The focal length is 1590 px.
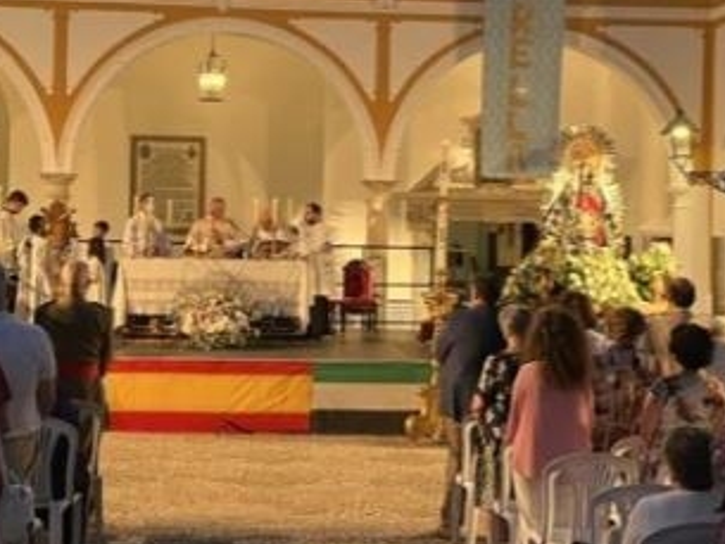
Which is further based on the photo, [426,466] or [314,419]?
[314,419]

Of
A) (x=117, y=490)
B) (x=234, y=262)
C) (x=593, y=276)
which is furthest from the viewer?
(x=234, y=262)

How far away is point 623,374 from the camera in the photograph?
24.2 feet

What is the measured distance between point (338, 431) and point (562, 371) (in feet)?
25.2

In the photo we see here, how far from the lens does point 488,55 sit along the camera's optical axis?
59.7 ft

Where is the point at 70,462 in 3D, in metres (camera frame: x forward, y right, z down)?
(7.64, -1.40, 0.91)

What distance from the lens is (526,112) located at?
1816 centimetres

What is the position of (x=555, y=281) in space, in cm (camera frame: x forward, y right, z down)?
(1266, 152, 7)

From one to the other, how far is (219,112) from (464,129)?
3.43 meters

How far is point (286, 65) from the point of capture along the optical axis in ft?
72.4

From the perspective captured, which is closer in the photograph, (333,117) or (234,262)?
(234,262)

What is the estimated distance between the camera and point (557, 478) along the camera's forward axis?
6.64m

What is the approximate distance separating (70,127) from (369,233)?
3.77m

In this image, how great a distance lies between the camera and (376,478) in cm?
1153

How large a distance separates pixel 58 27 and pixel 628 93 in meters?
8.22

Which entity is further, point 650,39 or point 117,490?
point 650,39

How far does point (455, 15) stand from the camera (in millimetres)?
18465

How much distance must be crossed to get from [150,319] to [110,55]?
11.6 ft

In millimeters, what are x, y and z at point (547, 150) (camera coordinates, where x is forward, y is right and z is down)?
(18142, 2109, -1384)

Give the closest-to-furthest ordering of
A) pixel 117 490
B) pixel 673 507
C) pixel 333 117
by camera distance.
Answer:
pixel 673 507 → pixel 117 490 → pixel 333 117

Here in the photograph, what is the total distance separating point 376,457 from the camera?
12715mm

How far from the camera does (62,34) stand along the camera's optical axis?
1798cm

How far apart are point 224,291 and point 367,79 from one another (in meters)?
3.54
